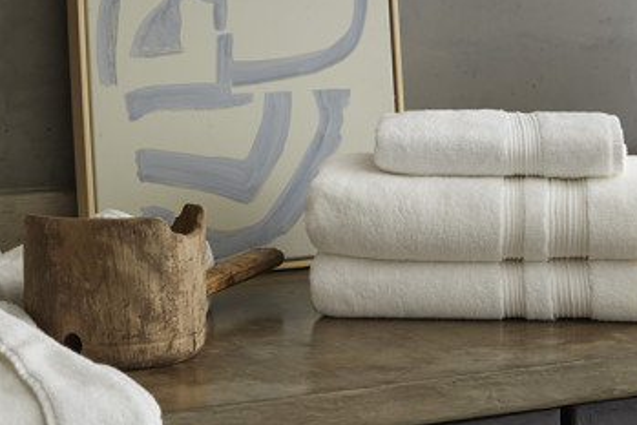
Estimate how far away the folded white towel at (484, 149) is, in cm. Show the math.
Opposite edges: (375, 141), (625, 146)
Real size ≈ 27.1 cm
Apparent size = √((625 − 375)² + (146 − 141)²) = 250 px
Focal length ≈ 1440 px
Distance from the camera = focal length × real size ÷ apparent size = 1440 × 27.1 ÷ 250 = 156.1 cm
